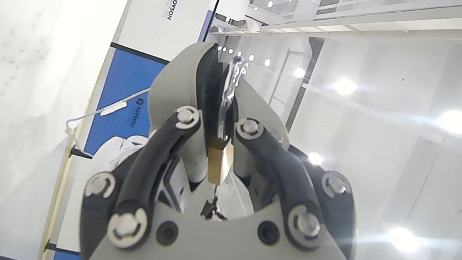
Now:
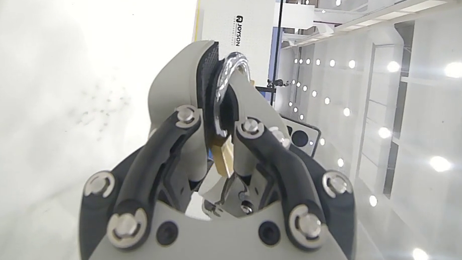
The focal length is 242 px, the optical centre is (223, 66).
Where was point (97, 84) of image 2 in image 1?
[14, 30]
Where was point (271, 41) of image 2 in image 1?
[203, 23]
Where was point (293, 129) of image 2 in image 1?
hidden
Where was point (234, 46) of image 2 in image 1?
[165, 19]
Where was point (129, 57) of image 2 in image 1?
[57, 6]
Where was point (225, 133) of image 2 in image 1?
moved
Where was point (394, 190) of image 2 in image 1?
hidden
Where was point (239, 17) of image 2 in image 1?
out of view
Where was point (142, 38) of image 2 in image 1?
out of view
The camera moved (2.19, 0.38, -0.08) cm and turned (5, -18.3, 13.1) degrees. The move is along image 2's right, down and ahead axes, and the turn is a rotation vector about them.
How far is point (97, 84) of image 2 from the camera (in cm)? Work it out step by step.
Same point in image 1: (14, 30)
Lens distortion: too large to triangulate
Depth ≈ 26.2 cm
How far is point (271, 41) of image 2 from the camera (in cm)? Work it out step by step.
Same point in image 1: (203, 23)
Lens distortion: small
With the camera's turn undone = (203, 23) rotated by (-5, 18.3, -13.1) degrees = (274, 41)
Disparity in x = 274 - 271 = 3 px, too small to triangulate
Depth ≈ 298.8 cm
